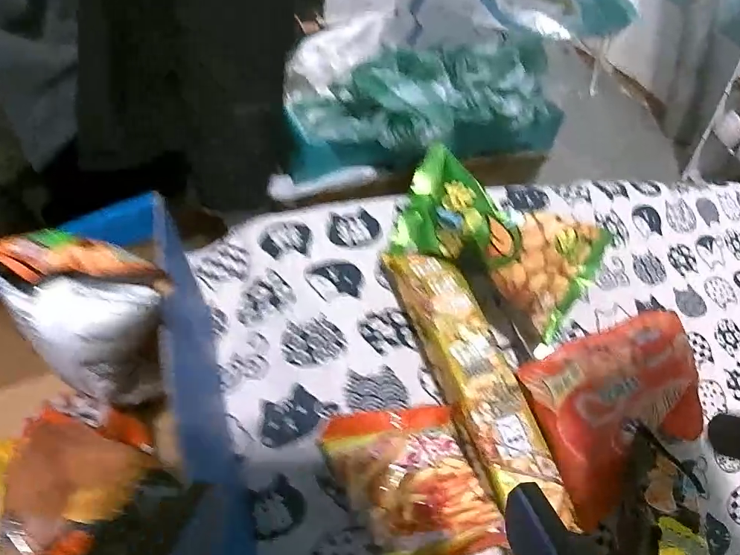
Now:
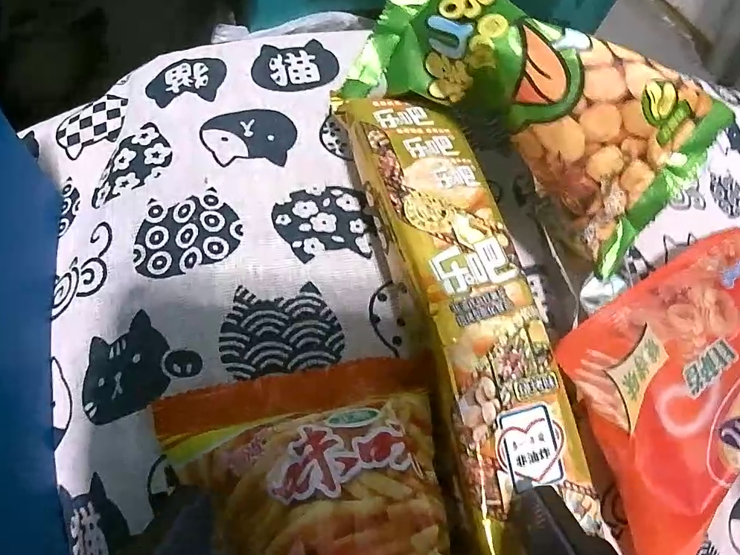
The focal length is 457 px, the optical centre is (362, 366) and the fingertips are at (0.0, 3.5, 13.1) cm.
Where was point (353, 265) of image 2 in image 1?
[406, 353]
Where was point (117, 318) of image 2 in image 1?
[279, 389]
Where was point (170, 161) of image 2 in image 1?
[292, 295]
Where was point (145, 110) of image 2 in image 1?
[263, 259]
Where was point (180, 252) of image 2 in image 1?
[313, 351]
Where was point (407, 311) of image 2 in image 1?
[440, 377]
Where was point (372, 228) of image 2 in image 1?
[415, 332]
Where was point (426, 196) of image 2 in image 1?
[443, 314]
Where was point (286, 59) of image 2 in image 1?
[347, 224]
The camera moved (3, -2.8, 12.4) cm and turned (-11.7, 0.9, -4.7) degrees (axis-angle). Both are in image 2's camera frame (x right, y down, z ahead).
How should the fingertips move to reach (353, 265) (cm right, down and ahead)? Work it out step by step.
In image 1: (406, 353)
Lens distortion: small
Without the rotation = (406, 353) rotated by (11.7, -0.9, 4.7) degrees = (405, 261)
Shift in x = 405 - 353 = 52 px
Pixels from centre = 405 - 362 = 43 px
Depth = (focal length * move right - pixels from centre * move ahead) / shift = (457 * 3 - 43 * 12.4) / 52 = (1371 - 533.2) / 52 = 837.8 / 52 = 16.1 cm
Right of the camera = (x - centre x) * depth / focal length = (353 - 362) * 16.1 / 457 = -0.3 cm
Down from the camera = (y - centre y) * depth / focal length = (265 - 366) * 16.1 / 457 = -3.6 cm
Offset = (right, down, depth) - fingertips = (-0.3, -3.6, 16.1) - (0.0, 3.5, 13.1) = (-0.3, -7.1, 3.0) cm
Between the fingers? no
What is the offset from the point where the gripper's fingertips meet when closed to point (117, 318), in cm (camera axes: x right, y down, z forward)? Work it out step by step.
In image 1: (279, 389)
Lens distortion: too large to triangulate
Estimated depth ~ 13.6 cm
Right of the camera ~ -8.2 cm
Down from the camera ~ -1.6 cm
Offset = (right, down, depth) - fingertips = (-8.2, -1.6, 13.6) - (0.0, 3.5, 13.1) = (-8.2, -5.1, 0.5) cm
Between the fingers? no
